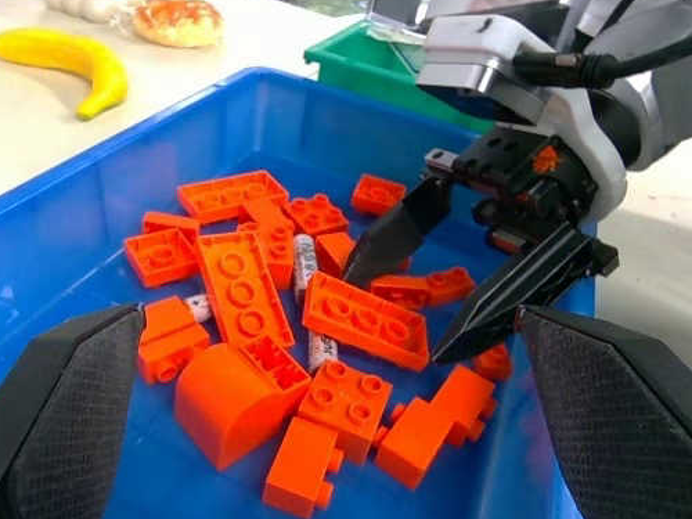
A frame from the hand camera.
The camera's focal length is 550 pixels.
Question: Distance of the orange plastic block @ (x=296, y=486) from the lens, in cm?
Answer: About 18.7 cm.

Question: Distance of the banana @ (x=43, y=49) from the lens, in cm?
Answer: About 46.5 cm.

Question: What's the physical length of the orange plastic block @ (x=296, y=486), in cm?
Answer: About 3.2 cm.

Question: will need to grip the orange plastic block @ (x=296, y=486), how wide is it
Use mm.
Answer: About 18 mm.

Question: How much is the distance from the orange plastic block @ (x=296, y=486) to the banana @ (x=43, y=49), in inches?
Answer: About 17.6 in.

